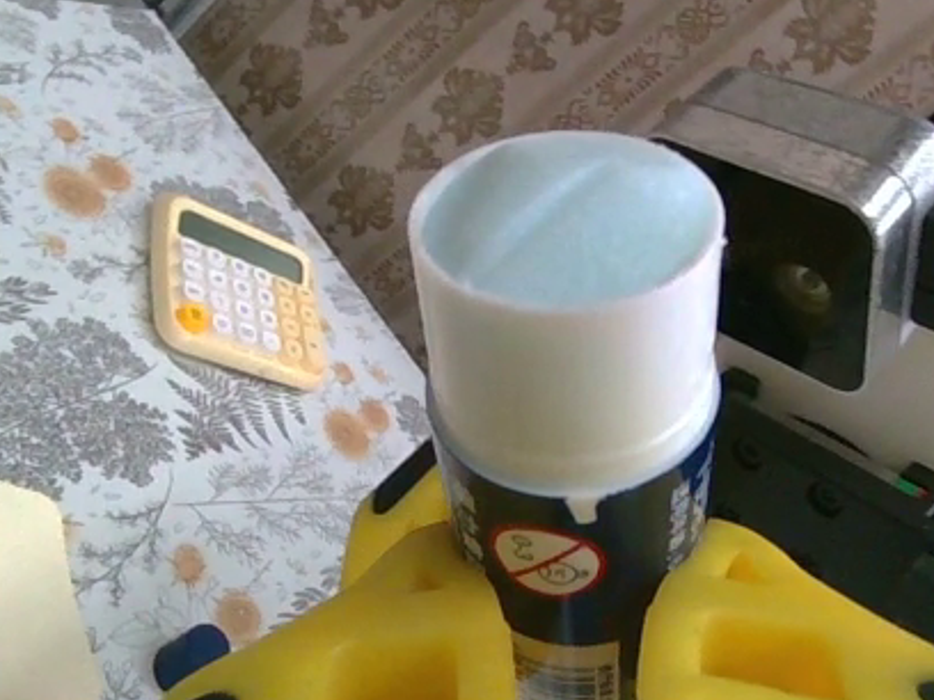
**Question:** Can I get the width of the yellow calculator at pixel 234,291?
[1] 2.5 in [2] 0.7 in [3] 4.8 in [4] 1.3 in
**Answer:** [3]

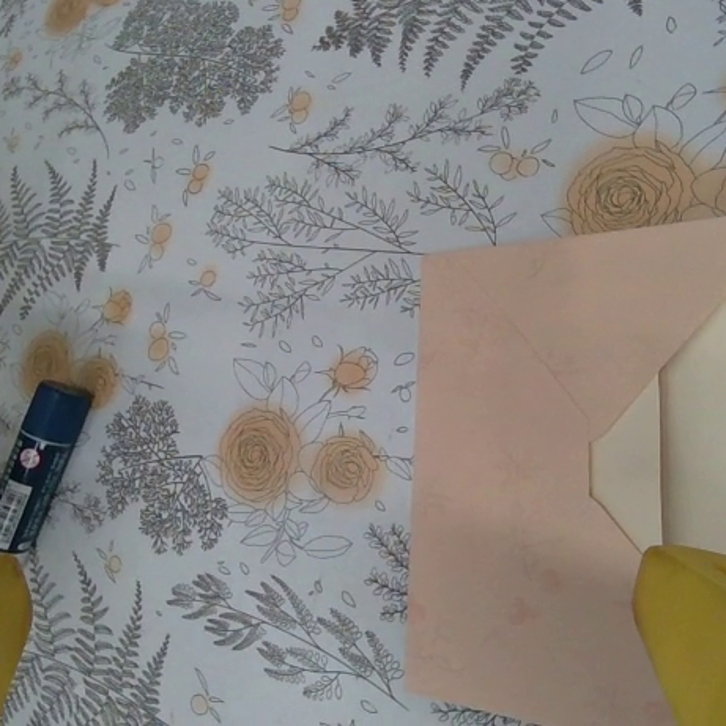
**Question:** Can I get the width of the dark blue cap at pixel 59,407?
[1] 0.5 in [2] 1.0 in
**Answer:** [2]

